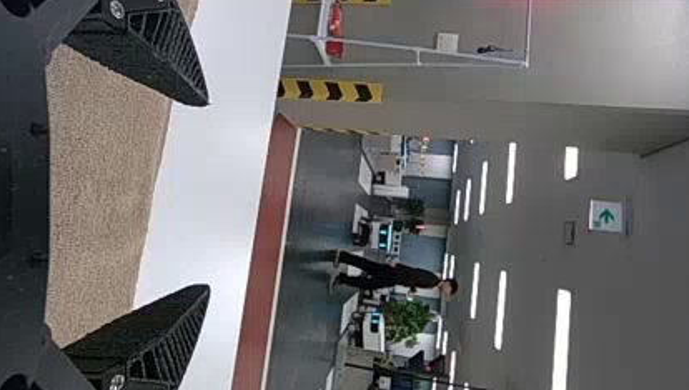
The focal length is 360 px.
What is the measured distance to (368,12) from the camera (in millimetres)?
2267

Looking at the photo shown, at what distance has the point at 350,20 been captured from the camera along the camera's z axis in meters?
2.28

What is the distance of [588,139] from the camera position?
2421mm

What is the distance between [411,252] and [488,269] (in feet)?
11.44

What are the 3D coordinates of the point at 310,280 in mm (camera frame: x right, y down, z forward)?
(-396, 1000, 4228)

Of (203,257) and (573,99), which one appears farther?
(573,99)

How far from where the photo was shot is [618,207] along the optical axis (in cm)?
267.3

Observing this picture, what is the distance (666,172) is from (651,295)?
83.2cm

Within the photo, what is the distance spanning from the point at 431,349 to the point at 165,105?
1137.5 cm

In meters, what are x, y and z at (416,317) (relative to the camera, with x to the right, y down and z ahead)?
(1.756, 2.966, 8.719)

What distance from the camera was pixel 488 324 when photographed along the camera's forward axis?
22.023ft

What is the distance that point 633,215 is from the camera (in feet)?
8.68

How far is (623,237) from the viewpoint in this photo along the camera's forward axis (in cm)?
274.7

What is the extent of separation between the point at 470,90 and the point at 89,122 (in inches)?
82.52

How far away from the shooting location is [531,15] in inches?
81.93

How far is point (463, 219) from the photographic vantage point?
395.31 inches

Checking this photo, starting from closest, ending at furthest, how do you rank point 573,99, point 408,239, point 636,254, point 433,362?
point 573,99 < point 636,254 < point 433,362 < point 408,239

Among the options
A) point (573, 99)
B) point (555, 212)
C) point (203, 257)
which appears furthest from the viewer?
point (555, 212)

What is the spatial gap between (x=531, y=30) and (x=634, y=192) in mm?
1561

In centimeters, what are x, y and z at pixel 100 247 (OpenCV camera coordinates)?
(-19.8, 4.3, 29.5)

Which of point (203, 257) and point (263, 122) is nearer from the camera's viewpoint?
point (203, 257)

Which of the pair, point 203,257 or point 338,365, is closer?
point 203,257

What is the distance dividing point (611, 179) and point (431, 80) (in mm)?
2012
